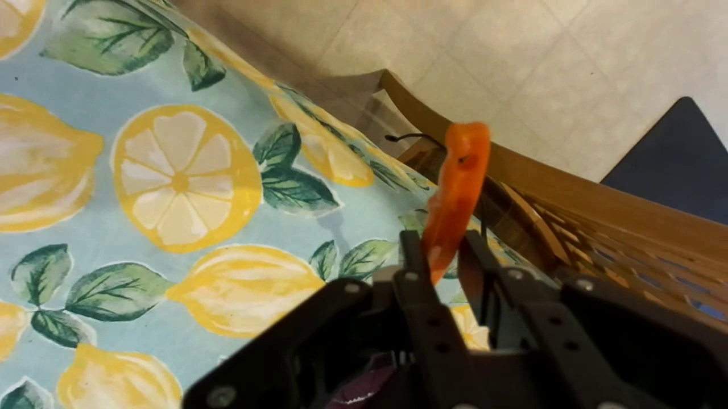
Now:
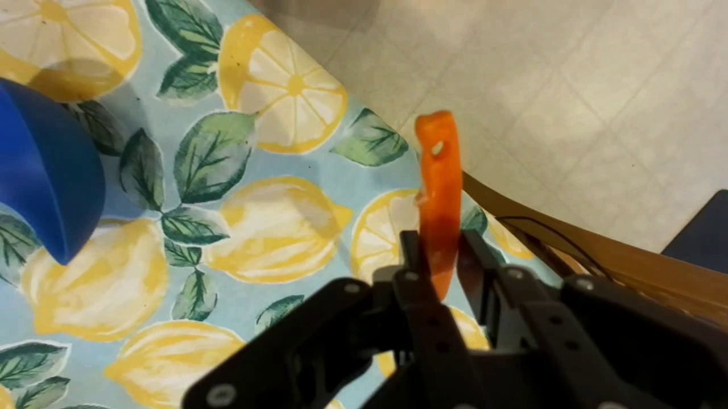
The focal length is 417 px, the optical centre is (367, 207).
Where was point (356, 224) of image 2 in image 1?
[114, 153]
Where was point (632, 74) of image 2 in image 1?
out of view
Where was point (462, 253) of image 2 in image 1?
on the gripper
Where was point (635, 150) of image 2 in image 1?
[594, 55]
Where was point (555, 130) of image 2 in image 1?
[509, 35]
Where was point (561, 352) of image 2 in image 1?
on the gripper
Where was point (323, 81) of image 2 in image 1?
out of view
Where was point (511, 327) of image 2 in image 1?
on the gripper
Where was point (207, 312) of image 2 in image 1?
out of view
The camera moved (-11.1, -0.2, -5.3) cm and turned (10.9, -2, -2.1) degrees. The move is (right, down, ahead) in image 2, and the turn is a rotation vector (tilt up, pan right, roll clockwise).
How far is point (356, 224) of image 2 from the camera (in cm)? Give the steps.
In image 1: (114, 153)
Lens distortion: small
Corrected for the turn = (114, 153) rotated by (-10.9, 2, 2.1) degrees = (136, 224)
Disparity in x = 136 - 356 = -220 px
Pixels from centre = 136 - 367 = -231 px
Depth = (focal length * move right - pixels from centre * move ahead) / disparity = (417 * (-11.1) - (-231) * (-5.3)) / (-220) = (-4628.7 - 1224.3) / (-220) = -5853 / (-220) = 26.6 cm
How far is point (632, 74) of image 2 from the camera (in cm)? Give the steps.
In image 1: out of view, so can't triangulate
Depth by eye ~ 110.6 cm
